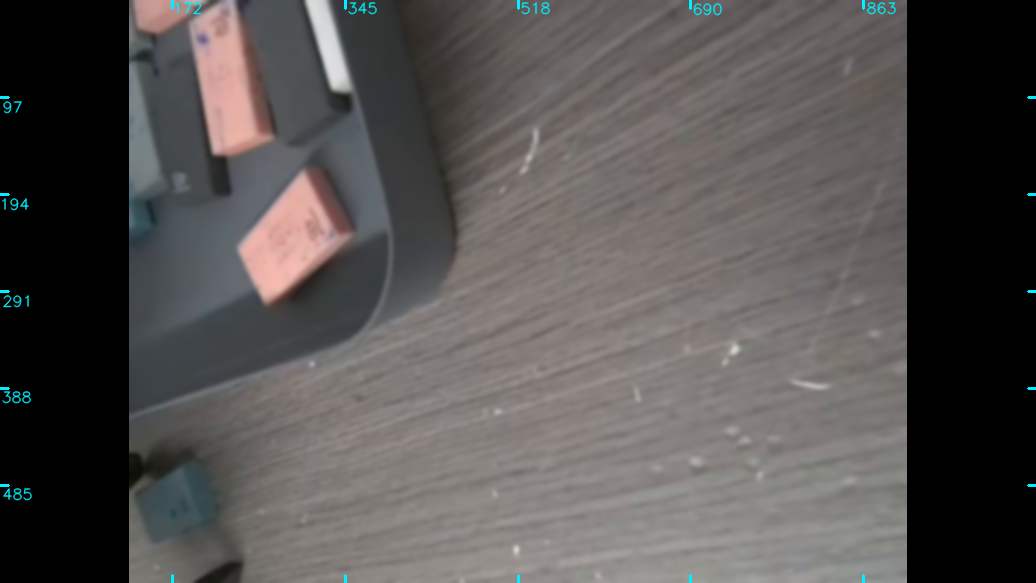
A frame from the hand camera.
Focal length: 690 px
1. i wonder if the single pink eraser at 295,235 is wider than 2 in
no
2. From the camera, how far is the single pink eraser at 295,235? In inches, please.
Depth: 9.3 in.
